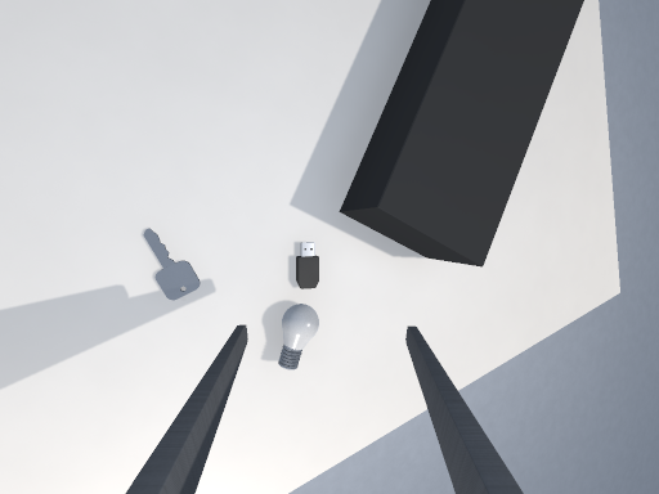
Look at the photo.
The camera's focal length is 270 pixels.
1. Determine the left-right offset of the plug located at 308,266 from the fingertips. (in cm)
Left: 1.6 cm
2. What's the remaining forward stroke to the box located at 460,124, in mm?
Around 119 mm
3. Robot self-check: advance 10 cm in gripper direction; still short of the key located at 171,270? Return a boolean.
False
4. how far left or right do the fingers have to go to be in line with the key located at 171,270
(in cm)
Left: 11.5 cm
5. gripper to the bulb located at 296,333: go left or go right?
Left
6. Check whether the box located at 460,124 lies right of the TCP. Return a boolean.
True
